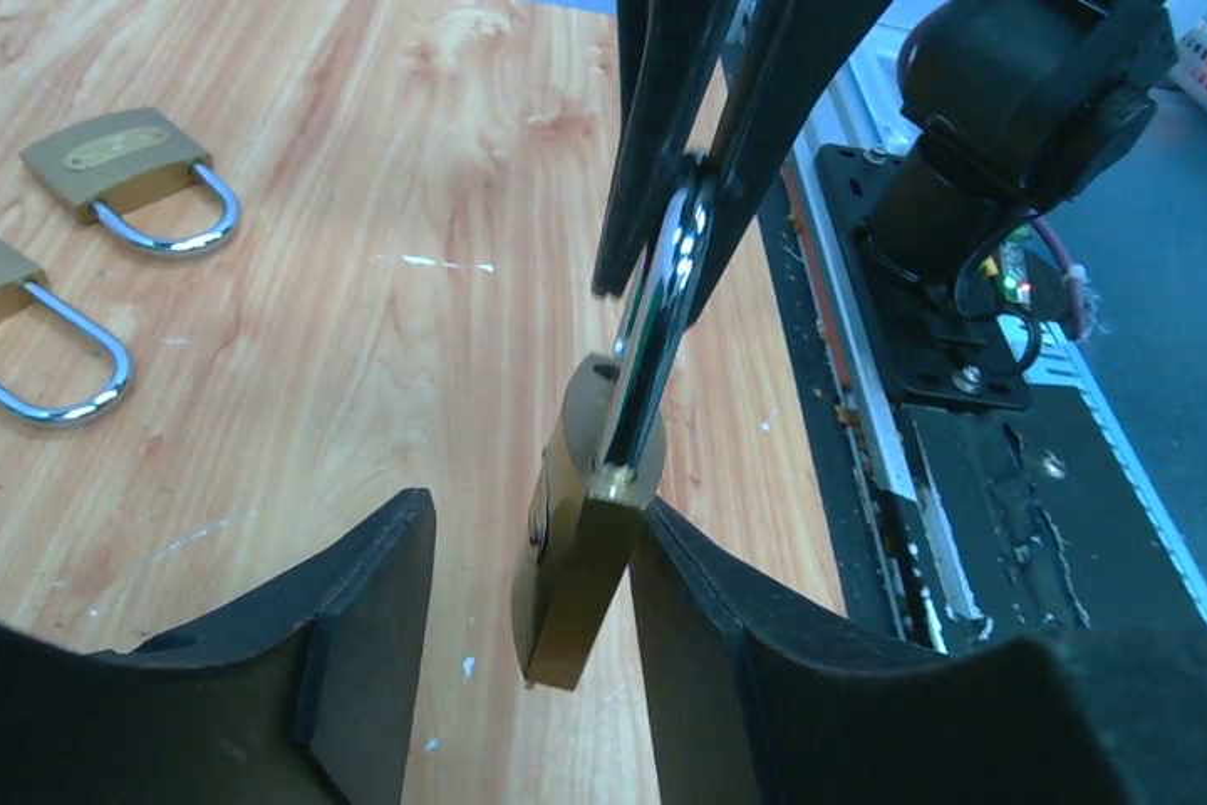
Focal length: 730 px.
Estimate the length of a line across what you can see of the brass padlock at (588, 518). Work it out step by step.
Actual size ≈ 7.2 cm
Edge pixels: (549, 685), (657, 235)
Apparent size = √((657 - 549)² + (685 - 235)²) = 463 px
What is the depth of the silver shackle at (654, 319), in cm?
9.9
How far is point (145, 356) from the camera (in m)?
0.287
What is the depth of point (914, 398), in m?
0.333
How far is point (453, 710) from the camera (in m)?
0.225
